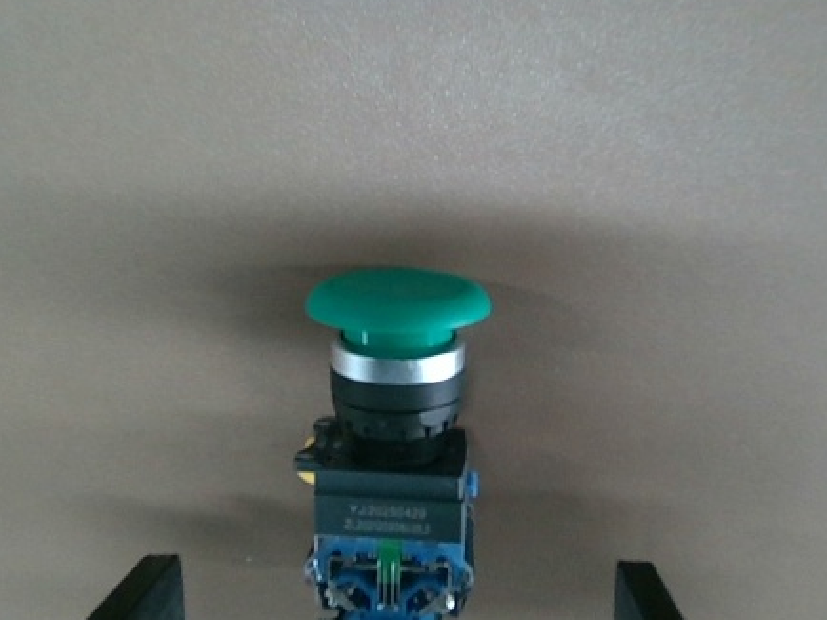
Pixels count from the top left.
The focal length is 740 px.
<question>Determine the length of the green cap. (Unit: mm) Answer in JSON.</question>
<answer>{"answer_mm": 38}</answer>
